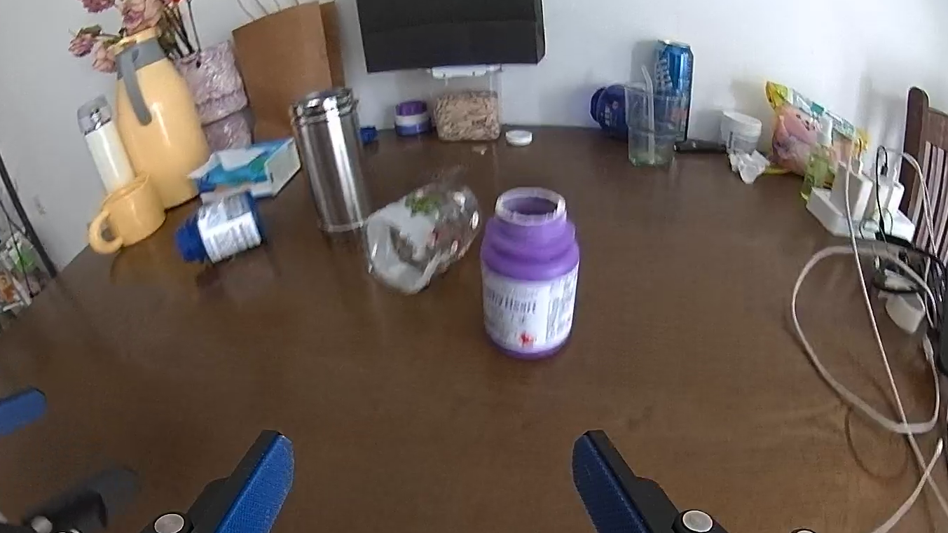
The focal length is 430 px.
What is the Euclidean distance between the yellow mug located at (130, 213) and the purple-capped bottle located at (531, 251)?
(A) 58.2 centimeters (B) 127.4 centimeters
-> A
For my lab report, what is the width of the purple-capped bottle located at (531, 251)?
(A) 8.6 centimeters (B) 5.8 centimeters
-> B
What depth does the camera see the yellow mug at?
(A) 107.2 centimeters (B) 226.8 centimeters (C) 50.7 centimeters
-> C
What depth does the camera see the purple-capped bottle located at (531, 251) at?
(A) 80.4 centimeters (B) 23.7 centimeters (C) 43.6 centimeters
-> B
